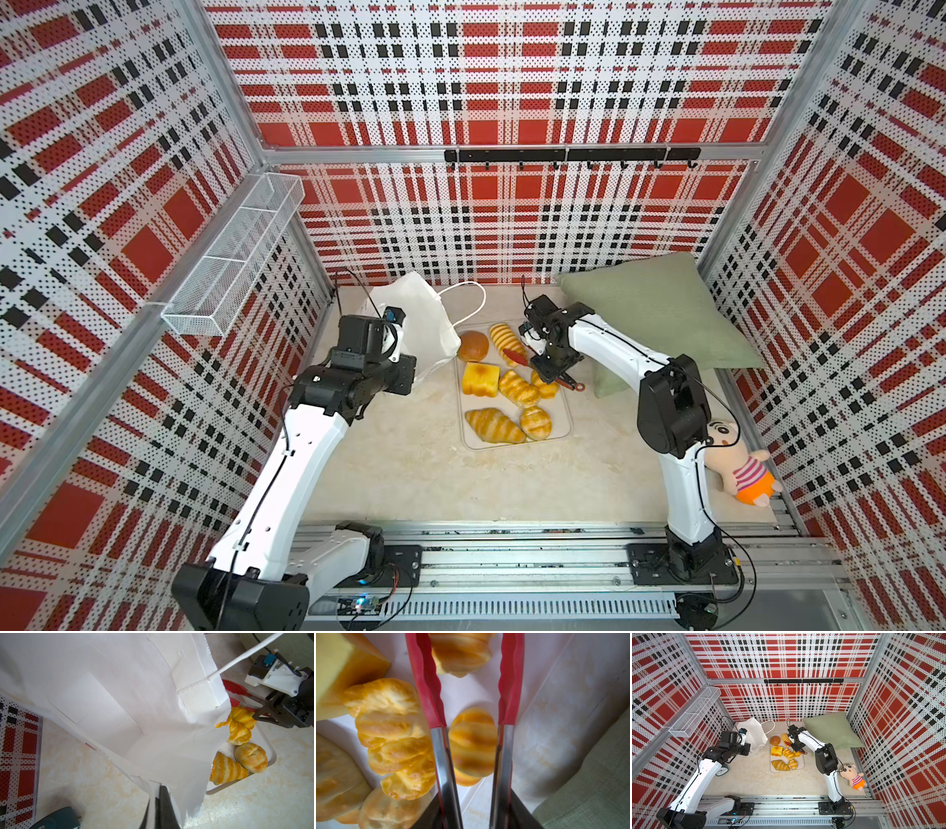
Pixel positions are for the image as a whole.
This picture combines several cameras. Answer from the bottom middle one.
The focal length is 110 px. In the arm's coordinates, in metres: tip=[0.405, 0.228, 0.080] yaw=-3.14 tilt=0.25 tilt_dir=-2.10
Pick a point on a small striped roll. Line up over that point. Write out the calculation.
Small striped roll: at (472, 745)
Where the gripper would land: (472, 778)
Error right in the image ≈ 0.000 m
Error up in the image ≈ 0.031 m
Image right, in the arm's axes = (cos(yaw), sin(yaw)) = (cos(-3.14), sin(-3.14)) = (-1.000, -0.002)
Image up, in the arm's axes = (-sin(yaw), cos(yaw)) = (0.002, -1.000)
Move = error right * image right + error up * image up = 0.000 * (-1.000, -0.002) + 0.031 * (0.002, -1.000) = (0.000, -0.031) m
Goal = tip + move = (0.405, 0.228) + (0.000, -0.031) = (0.405, 0.197) m
Length of the move = sqrt(0.000^2 + (-0.031)^2) = 0.031 m
Lined up to begin with (within 0.02 m)? 0.031 >= 0.02, so no
